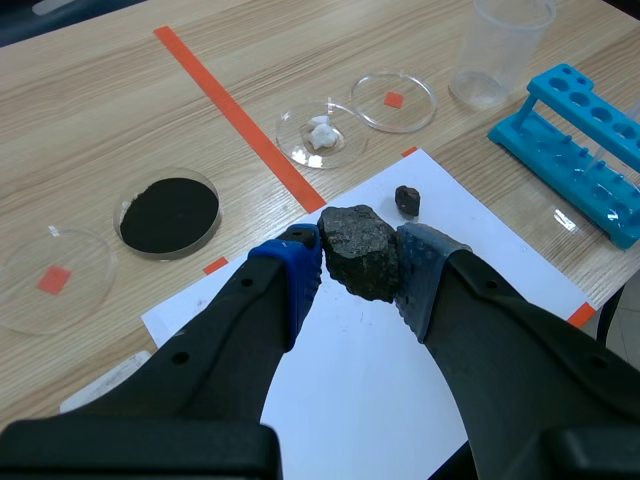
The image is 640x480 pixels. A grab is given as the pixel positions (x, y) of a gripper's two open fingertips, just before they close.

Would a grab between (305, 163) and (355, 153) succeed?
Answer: No

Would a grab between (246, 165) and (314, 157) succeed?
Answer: No

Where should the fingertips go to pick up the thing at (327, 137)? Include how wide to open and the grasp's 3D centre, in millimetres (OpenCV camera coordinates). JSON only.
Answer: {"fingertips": [[296, 140], [343, 130]], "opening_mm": 50, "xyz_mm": [-3, -111, 391]}

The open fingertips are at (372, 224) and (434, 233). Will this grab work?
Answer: No

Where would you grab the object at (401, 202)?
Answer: [[380, 196], [430, 214]]

